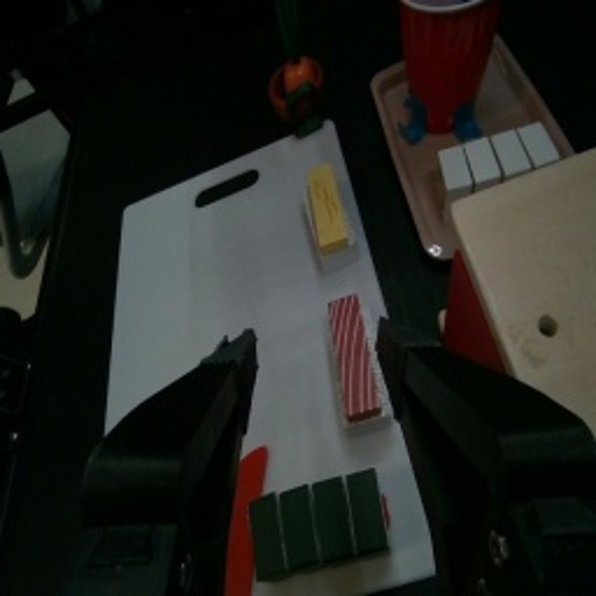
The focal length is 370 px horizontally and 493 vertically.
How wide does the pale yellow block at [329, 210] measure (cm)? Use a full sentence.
For the pale yellow block at [329, 210], the width is 3 centimetres.
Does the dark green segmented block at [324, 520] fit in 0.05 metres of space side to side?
yes
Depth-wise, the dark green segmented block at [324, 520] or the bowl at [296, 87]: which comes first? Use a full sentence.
Between the dark green segmented block at [324, 520] and the bowl at [296, 87], the one more in the foreground is the dark green segmented block.
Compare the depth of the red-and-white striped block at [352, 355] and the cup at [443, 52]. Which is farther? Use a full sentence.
Of the red-and-white striped block at [352, 355] and the cup at [443, 52], the camera is farther from the cup.
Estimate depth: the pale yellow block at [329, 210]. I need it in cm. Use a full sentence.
The pale yellow block at [329, 210] sits 34 centimetres from the camera.
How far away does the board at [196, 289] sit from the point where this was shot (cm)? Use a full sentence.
Along the camera's viewing axis, the board at [196, 289] is 38 centimetres out.
